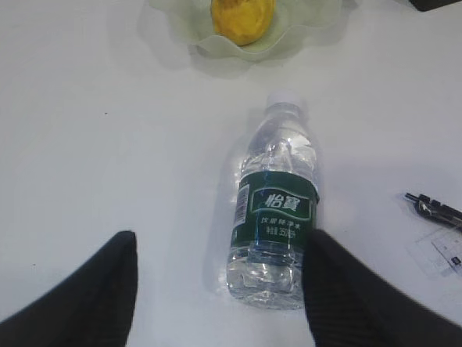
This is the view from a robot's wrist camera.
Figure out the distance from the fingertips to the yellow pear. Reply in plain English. It measures 0.32 m.
